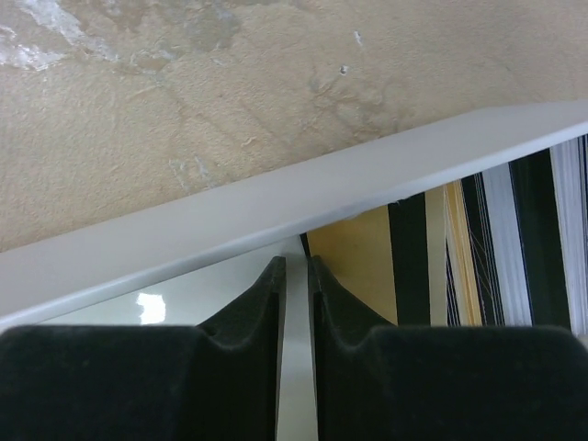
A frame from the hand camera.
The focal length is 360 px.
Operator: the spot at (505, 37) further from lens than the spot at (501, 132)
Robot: Yes
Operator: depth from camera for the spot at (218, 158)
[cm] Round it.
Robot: Approx. 14 centimeters
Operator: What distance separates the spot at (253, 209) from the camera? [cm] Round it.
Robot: Approx. 10 centimeters
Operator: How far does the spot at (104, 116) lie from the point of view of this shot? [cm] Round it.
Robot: Approx. 13 centimeters
